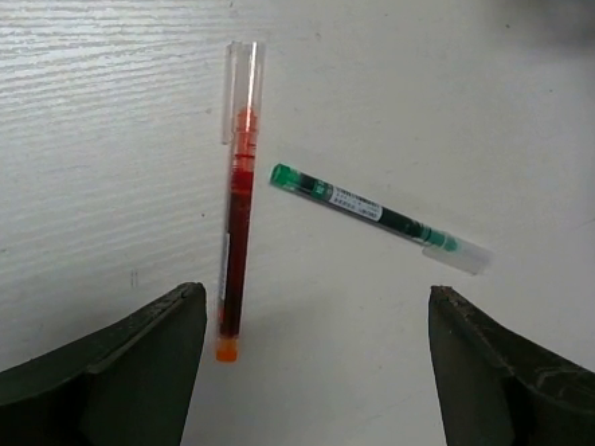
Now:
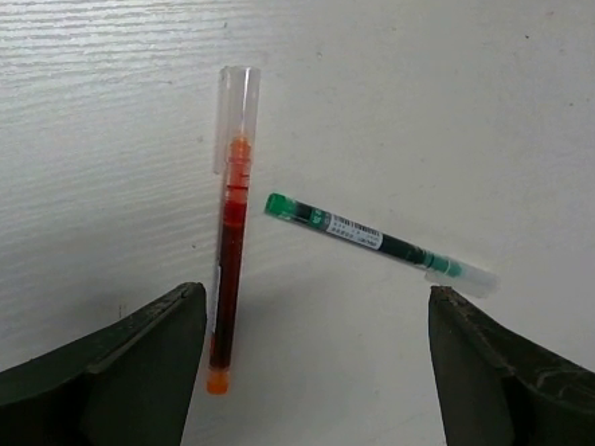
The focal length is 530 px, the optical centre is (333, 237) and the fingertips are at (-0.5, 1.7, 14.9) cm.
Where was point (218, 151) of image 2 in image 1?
[226, 123]
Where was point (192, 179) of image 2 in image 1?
[202, 149]
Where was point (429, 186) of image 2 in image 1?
[423, 162]
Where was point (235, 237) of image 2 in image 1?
[243, 204]
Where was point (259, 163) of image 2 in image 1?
[265, 135]
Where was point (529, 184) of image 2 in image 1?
[516, 164]
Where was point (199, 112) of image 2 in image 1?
[208, 85]
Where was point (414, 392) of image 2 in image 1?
[414, 369]
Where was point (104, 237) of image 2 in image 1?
[116, 203]
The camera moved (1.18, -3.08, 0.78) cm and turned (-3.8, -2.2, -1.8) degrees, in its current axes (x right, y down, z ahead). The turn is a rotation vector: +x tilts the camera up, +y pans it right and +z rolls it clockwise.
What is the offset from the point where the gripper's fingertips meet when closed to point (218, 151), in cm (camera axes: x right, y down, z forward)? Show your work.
In image 1: (226, 123)
Lens distortion: small
With the camera's turn undone = (226, 123) rotated by (3.8, 2.2, 1.8) degrees = (250, 84)
Parallax in y = 84 - 151 = -67 px
Pixels from centre = 84 - 237 = -153 px
Depth = (focal length × move down - pixels from centre × move ahead) / parallax = (530 × (-3.08) - (-153) × 0.78) / (-67) = (-1632.4 - (-119.34)) / (-67) = -1513.06 / (-67) = 22.6 cm
Right of the camera = (x - centre x) × depth / focal length = (218 - 333) × 22.6 / 530 = -4.9 cm
Down from the camera = (y - centre y) × depth / focal length = (151 - 237) × 22.6 / 530 = -3.7 cm
From the fingertips = (right, down, depth) - fingertips = (-4.9, -3.7, 22.6) - (-0.5, 1.7, 14.9) = (-4.4, -5.4, 7.7) cm
Would the fingertips close on that exact spot? no
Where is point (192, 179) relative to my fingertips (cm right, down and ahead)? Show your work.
In image 1: (202, 149)
Lens distortion: small
With the camera's turn undone = (202, 149) rotated by (3.8, 2.2, 1.8) degrees = (225, 110)
Parallax in y = 110 - 179 = -69 px
Pixels from centre = 110 - 237 = -127 px
Depth = (focal length × move down - pixels from centre × move ahead) / parallax = (530 × (-3.08) - (-127) × 0.78) / (-69) = (-1632.4 - (-99.06)) / (-69) = -1533.34 / (-69) = 22.2 cm
Right of the camera = (x - centre x) × depth / focal length = (192 - 333) × 22.2 / 530 = -5.9 cm
Down from the camera = (y - centre y) × depth / focal length = (179 - 237) × 22.2 / 530 = -2.4 cm
From the fingertips = (right, down, depth) - fingertips = (-5.9, -2.4, 22.2) - (-0.5, 1.7, 14.9) = (-5.4, -4.1, 7.3) cm
Would the fingertips close on that exact spot? no
